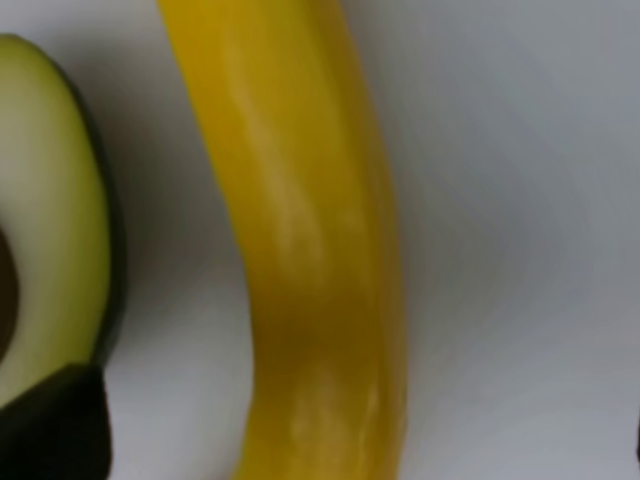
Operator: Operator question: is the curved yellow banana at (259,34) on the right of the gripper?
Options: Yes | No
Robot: No
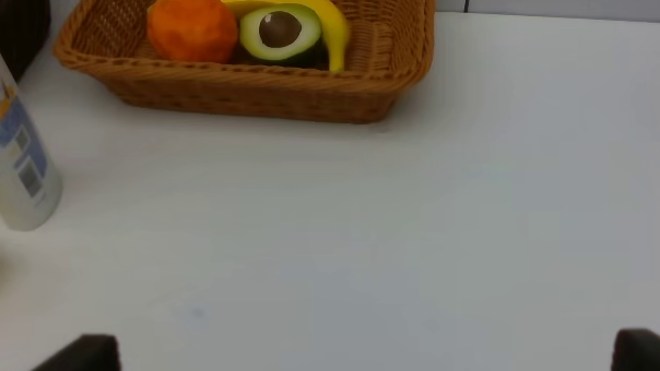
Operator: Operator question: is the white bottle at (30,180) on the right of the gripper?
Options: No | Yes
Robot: No
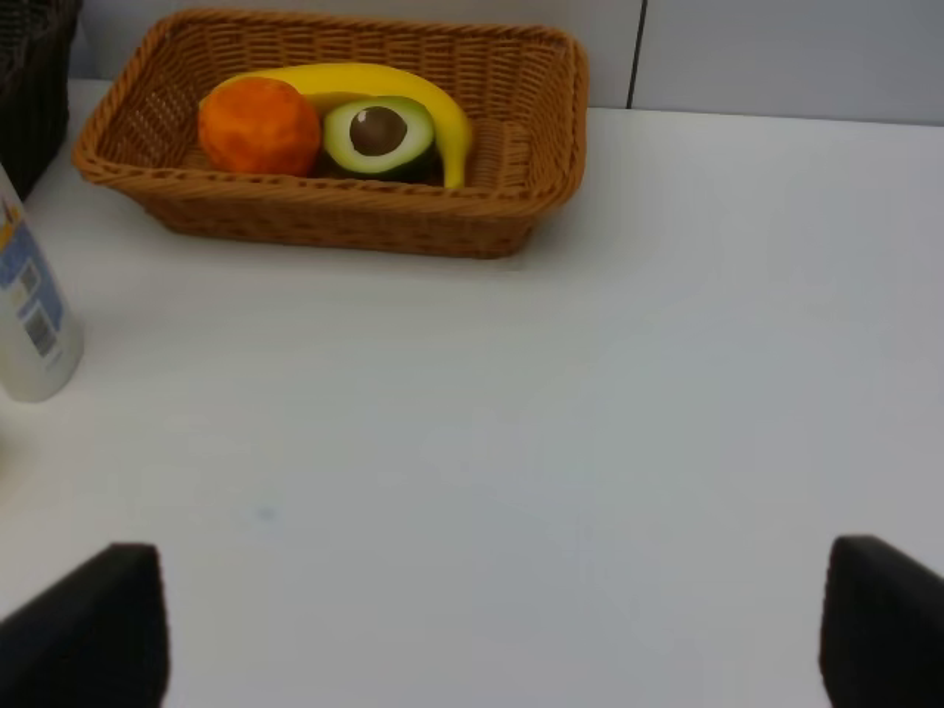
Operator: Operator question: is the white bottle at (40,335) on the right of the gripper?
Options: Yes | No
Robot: No
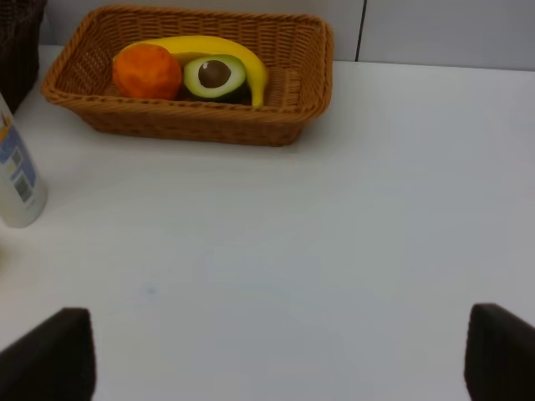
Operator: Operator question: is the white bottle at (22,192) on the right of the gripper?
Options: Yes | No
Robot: No
